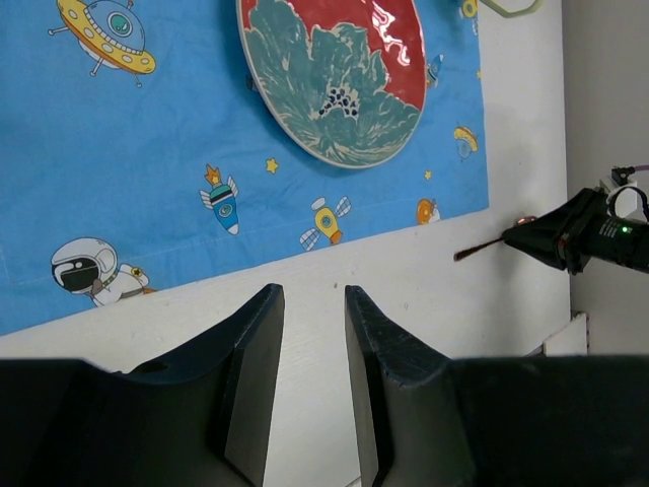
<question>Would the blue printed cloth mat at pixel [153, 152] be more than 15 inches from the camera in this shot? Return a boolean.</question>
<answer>False</answer>
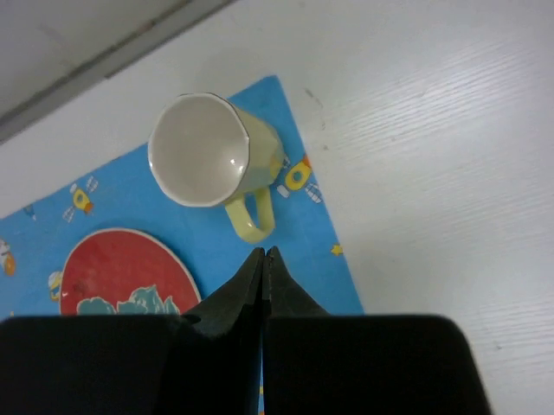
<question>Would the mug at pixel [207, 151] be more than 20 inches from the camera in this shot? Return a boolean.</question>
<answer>False</answer>
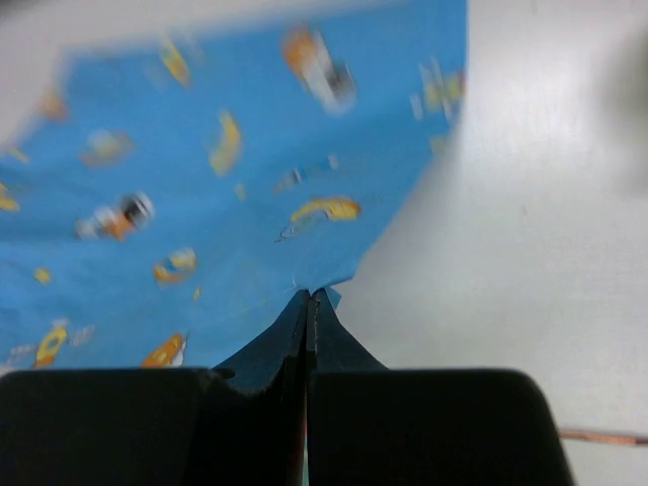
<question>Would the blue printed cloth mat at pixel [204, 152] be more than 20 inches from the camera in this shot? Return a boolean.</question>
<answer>False</answer>
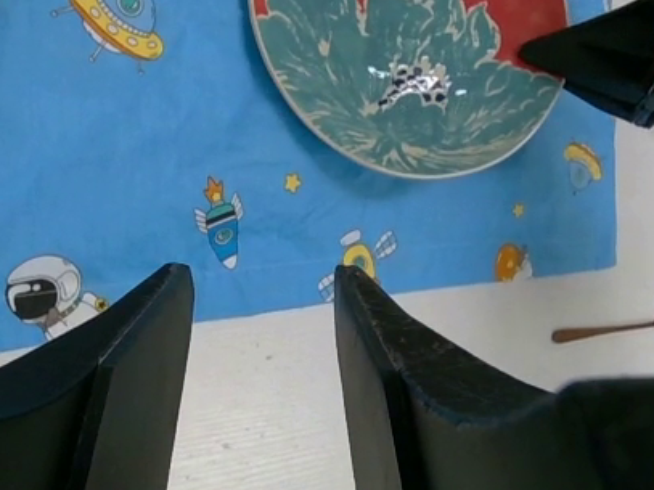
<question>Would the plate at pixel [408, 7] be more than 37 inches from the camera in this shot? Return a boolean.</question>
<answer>False</answer>
